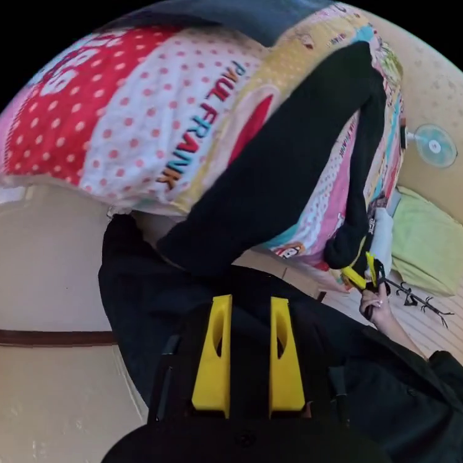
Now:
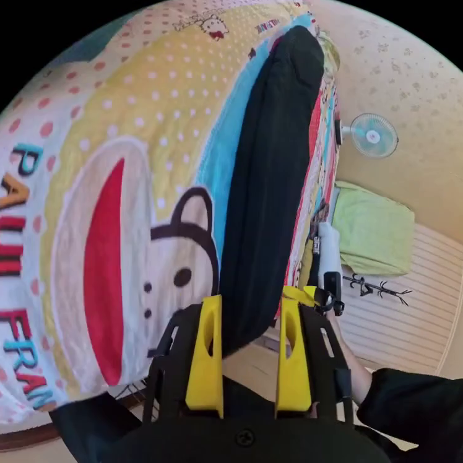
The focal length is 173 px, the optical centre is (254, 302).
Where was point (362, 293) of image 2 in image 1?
[406, 303]
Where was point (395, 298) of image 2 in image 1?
[437, 317]
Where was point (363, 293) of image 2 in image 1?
[407, 303]
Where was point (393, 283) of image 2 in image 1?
[438, 302]
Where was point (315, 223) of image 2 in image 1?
[373, 207]
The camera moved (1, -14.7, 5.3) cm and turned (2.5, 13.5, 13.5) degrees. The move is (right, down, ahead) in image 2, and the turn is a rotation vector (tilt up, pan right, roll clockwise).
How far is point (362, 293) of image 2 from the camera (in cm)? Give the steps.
Same point in image 1: (406, 303)
Lens distortion: too large to triangulate
Estimated depth: about 165.2 cm
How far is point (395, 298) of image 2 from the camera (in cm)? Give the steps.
Same point in image 1: (437, 317)
Lens distortion: too large to triangulate
Estimated depth: about 158.4 cm
